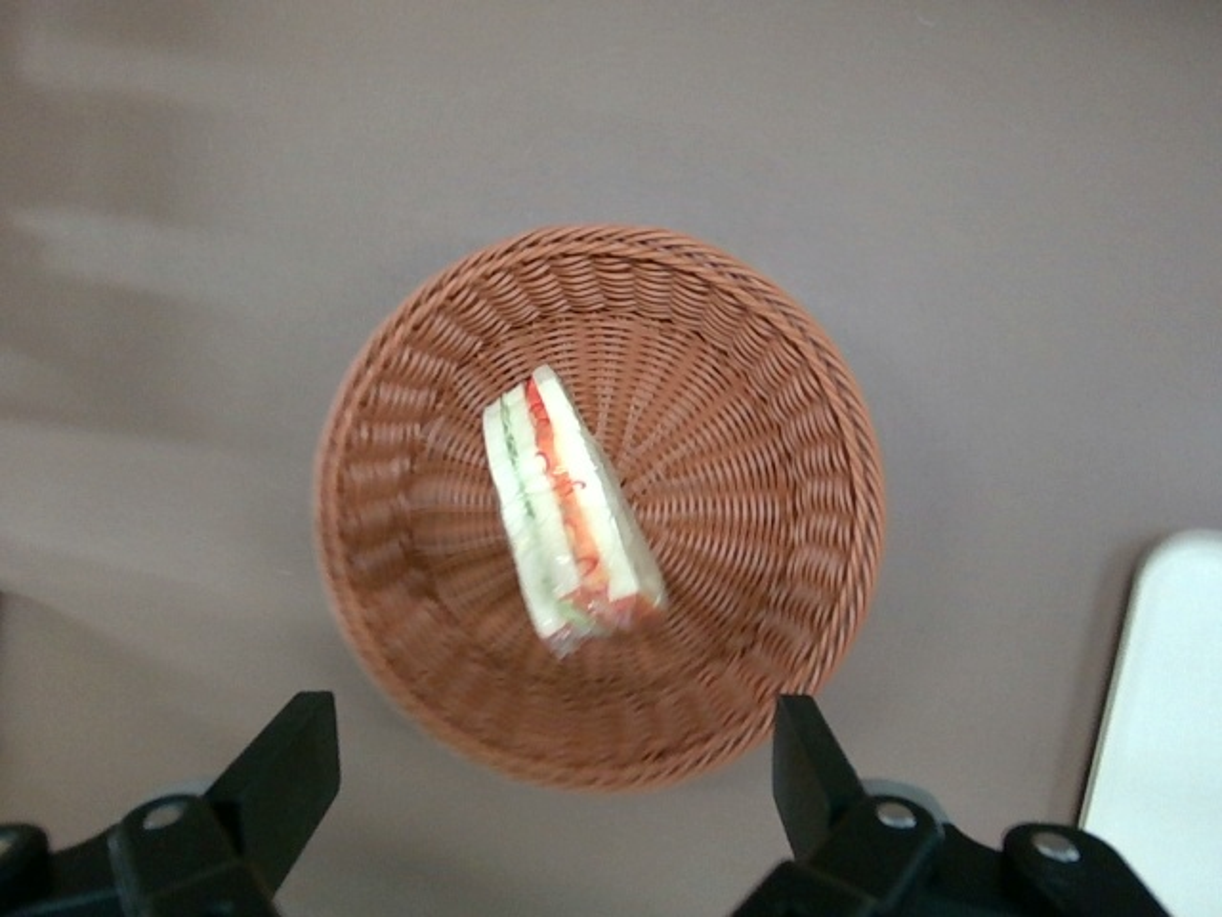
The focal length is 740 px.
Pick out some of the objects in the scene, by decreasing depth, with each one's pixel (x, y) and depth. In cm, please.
- white rectangular board: [1154, 793]; 43.5 cm
- brown wicker basket: [741, 442]; 41.3 cm
- wrapped sandwich: [585, 566]; 31.3 cm

